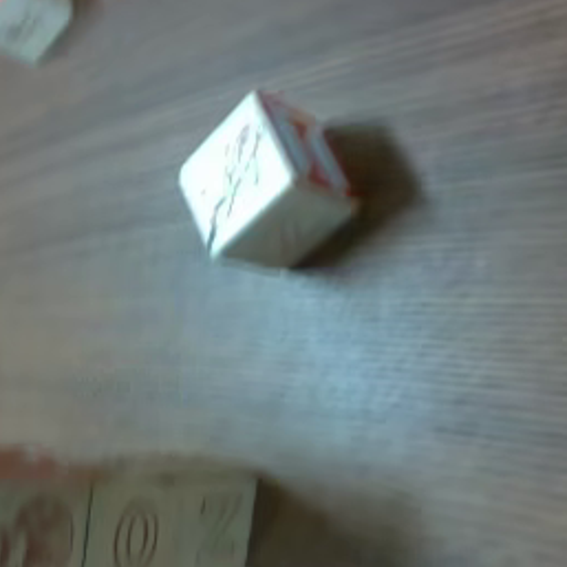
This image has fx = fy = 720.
<question>Quick check: width of the cube seen at x=265, y=186, in cm? Reply in plain English.</question>
<answer>Somewhere near 4.1 centimeters.</answer>
<question>How far into the scene is the cube seen at x=265, y=186, counting from the camera, in cm? Reply in plain English.</question>
<answer>Somewhere near 17.3 centimeters.</answer>
